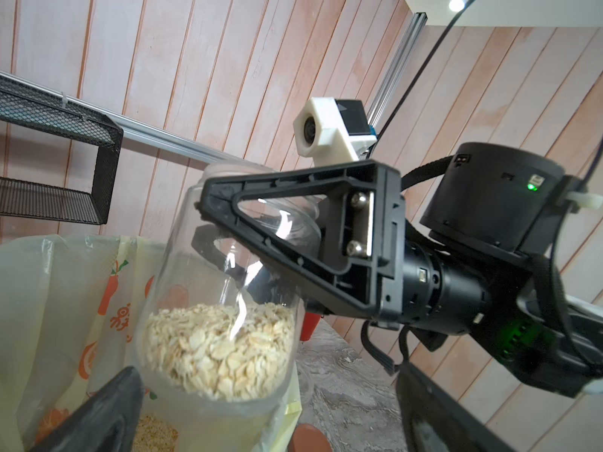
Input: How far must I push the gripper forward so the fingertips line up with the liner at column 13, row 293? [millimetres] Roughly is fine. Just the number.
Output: 107
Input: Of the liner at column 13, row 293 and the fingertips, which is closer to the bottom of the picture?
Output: the fingertips
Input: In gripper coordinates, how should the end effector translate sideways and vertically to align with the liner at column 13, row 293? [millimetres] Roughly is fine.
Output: left by 219, down by 53
